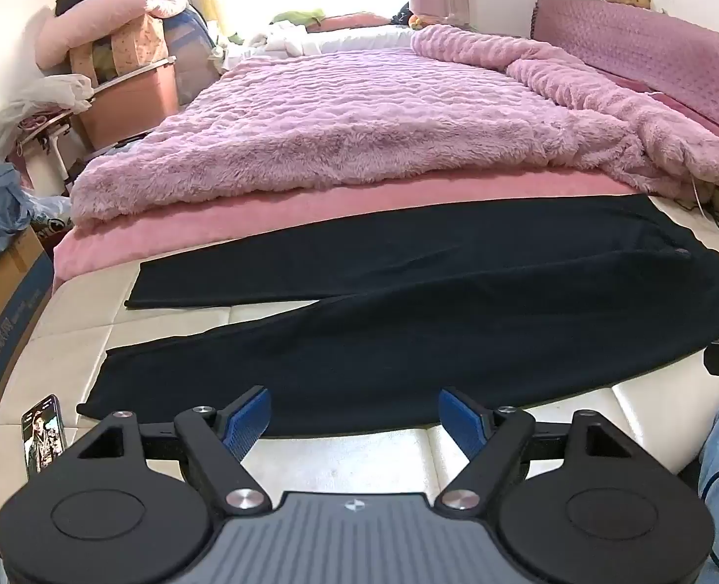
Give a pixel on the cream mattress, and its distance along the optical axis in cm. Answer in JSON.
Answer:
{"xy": [342, 463], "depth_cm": 28.8}

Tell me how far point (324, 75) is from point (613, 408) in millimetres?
1485

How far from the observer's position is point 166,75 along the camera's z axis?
1574 mm

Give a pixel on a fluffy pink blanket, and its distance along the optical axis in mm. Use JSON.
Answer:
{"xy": [353, 129], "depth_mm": 590}

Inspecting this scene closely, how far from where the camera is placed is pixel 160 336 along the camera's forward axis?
16.66 inches

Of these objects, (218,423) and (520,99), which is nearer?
(218,423)

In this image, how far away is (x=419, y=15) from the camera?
1876mm

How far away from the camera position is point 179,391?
0.35 m

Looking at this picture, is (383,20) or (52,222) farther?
(383,20)

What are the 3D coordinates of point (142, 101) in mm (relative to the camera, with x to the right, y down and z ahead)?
(-1139, -1022, 1503)

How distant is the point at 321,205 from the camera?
60.0 cm

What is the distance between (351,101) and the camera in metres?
0.89

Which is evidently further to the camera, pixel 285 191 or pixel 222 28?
pixel 222 28

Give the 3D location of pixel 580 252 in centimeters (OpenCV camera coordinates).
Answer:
(30.9, -5.7, 44.4)

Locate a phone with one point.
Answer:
(44, 434)

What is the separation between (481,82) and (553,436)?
134.7 centimetres

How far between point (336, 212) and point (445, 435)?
40.6 centimetres

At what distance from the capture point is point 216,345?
15.48 inches

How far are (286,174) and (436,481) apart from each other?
0.52m

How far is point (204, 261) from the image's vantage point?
518 millimetres
